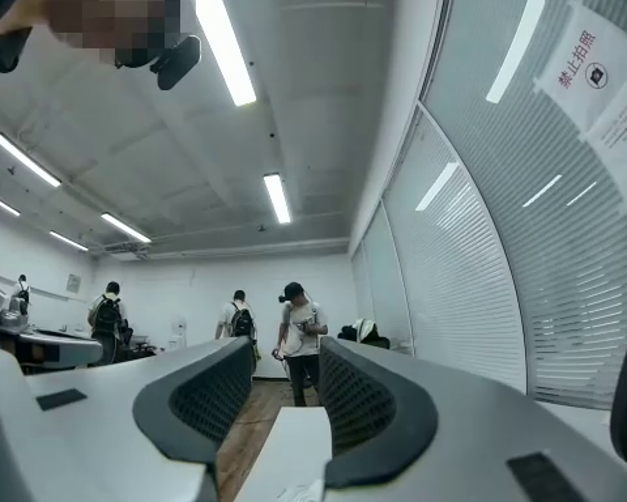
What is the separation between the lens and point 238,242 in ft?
14.195

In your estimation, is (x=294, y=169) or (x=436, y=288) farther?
(x=294, y=169)

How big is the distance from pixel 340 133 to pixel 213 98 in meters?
1.823

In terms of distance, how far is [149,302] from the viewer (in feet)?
12.955

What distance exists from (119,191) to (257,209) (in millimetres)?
3091

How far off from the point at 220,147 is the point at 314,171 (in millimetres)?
1634

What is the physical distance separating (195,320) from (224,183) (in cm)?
311.3

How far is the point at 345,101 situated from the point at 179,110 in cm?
220.1

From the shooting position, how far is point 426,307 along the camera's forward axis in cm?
141.3

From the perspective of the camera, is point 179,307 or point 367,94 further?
point 179,307

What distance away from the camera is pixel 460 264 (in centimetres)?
101.6

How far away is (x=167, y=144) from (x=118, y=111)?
90.3cm

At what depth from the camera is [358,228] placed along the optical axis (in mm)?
3198

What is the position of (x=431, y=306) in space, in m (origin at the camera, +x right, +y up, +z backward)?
(0.857, -0.398, -1.337)

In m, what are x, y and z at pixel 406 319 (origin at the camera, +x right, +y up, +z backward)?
(0.872, -0.630, -1.748)

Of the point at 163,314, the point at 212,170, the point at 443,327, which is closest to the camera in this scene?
the point at 443,327

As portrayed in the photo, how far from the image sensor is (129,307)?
151.96 inches

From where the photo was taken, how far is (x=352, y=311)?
157.09 inches

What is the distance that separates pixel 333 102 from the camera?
2.185 meters

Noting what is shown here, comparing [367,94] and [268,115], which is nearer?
[367,94]

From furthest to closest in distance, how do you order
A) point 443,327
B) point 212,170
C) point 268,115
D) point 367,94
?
1. point 212,170
2. point 268,115
3. point 367,94
4. point 443,327

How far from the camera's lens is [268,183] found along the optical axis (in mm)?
2362

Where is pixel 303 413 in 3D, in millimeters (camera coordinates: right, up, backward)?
(-21, -769, -794)
